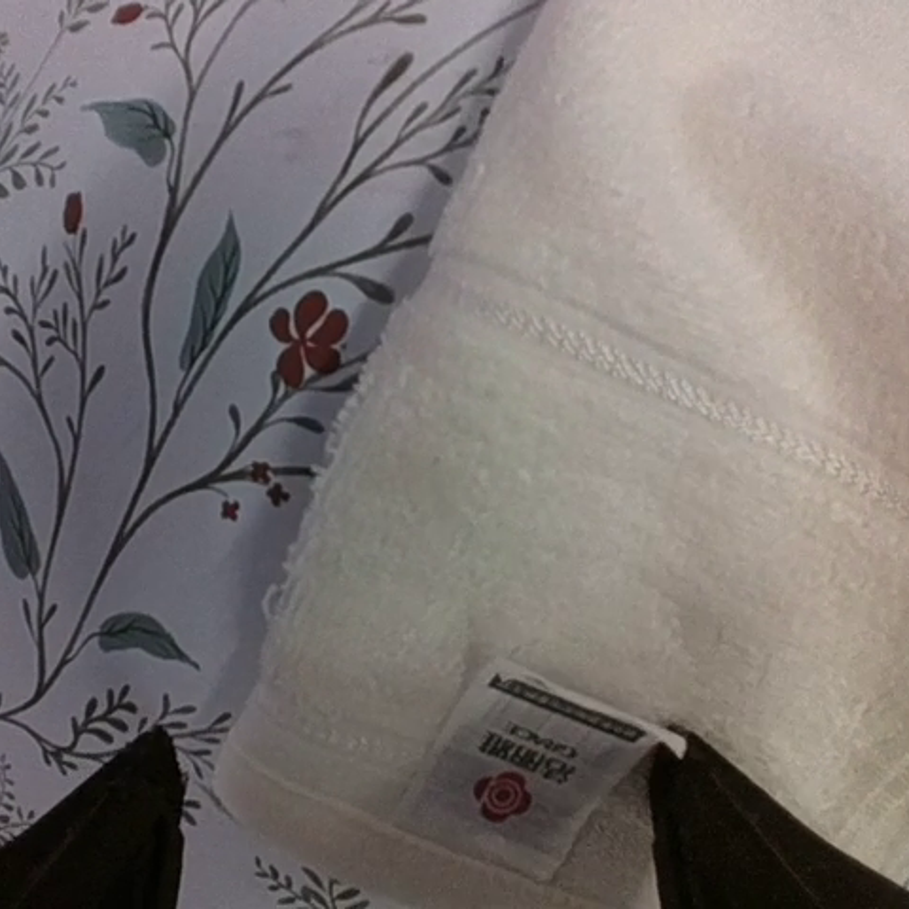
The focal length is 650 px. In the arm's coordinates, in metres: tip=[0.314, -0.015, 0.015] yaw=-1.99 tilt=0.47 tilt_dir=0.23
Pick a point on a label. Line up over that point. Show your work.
Label: pixel (527, 756)
Spot straight below the gripper: (434, 744)
Gap right in the picture ~ 0.016 m
Gap up in the picture ~ -0.001 m
Picture right, in the arm's axes = (cos(yaw), sin(yaw)) = (cos(-1.99), sin(-1.99)) = (-0.407, -0.913)
Picture up, in the arm's axes = (-sin(yaw), cos(yaw)) = (0.913, -0.407)
Move = gap right * picture right + gap up * picture up = 0.016 * (-0.407, -0.913) + (-0.001) * (0.913, -0.407) = (-0.007, -0.014) m
Target = tip + move = (0.314, -0.015) + (-0.007, -0.014) = (0.307, -0.029) m
Length of the move = sqrt((-0.007)**2 + (-0.014)**2) = 0.016 m
Lined up before the move (within 0.02 m)? 0.016 < 0.02, so yes
